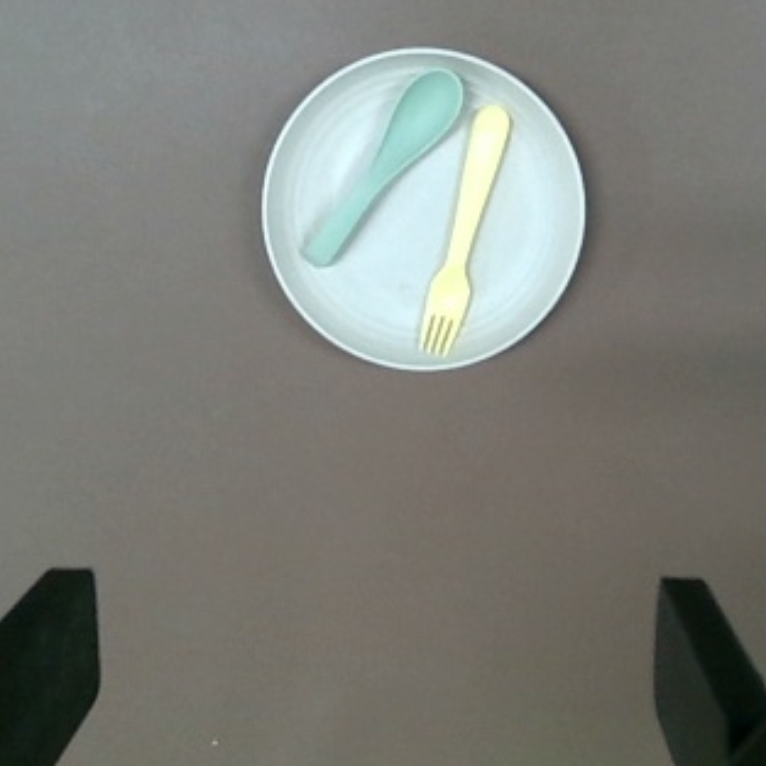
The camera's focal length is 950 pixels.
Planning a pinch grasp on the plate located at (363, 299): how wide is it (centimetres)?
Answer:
19.9 cm
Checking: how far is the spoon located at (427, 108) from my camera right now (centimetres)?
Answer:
58.0 cm
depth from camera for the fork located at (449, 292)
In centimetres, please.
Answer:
60.3 cm
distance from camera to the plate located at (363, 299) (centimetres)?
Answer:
61.3 cm
